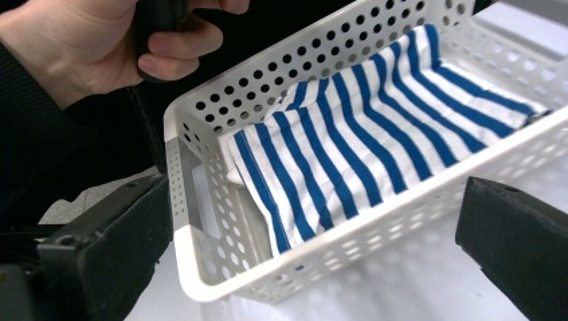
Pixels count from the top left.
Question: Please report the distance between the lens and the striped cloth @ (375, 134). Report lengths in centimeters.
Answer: Roughly 22.5 cm.

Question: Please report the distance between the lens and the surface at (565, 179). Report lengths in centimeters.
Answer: Roughly 18.1 cm.

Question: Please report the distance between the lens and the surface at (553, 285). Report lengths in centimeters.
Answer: Roughly 6.0 cm.

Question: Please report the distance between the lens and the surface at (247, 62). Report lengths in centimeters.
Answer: Roughly 24.2 cm.

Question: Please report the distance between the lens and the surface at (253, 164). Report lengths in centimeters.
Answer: Roughly 23.6 cm.

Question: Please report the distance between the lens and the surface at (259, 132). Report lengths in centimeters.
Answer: Roughly 24.4 cm.

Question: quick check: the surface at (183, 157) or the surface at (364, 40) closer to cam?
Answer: The surface at (183, 157).

